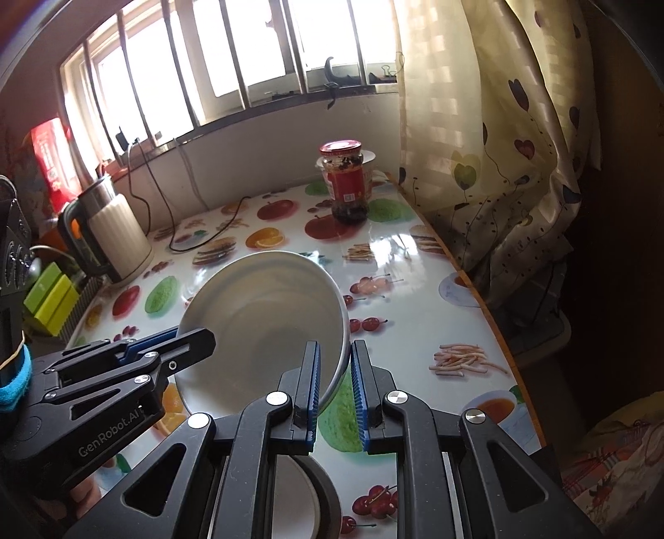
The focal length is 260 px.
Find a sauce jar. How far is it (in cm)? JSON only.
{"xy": [342, 158], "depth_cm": 35.2}
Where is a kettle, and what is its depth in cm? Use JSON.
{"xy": [114, 248], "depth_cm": 39.3}
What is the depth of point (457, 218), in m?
0.469
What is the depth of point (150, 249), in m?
0.494
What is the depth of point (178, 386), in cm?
12.0
